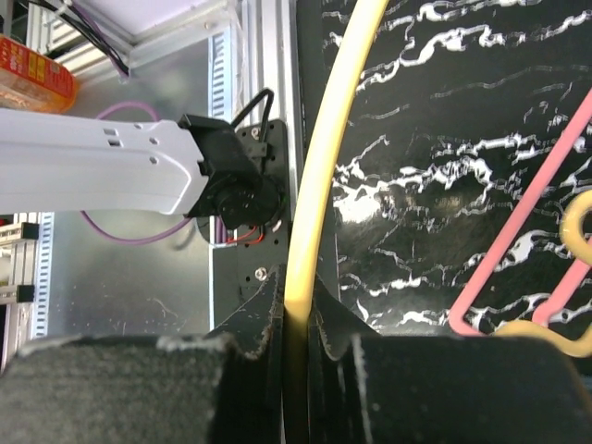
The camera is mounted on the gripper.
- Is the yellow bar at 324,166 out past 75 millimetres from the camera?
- Yes.
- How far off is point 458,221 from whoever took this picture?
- Approximately 347 millimetres.
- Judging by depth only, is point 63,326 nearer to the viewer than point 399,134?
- No.
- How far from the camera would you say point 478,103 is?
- 352 millimetres, roughly.
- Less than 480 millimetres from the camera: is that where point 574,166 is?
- Yes.
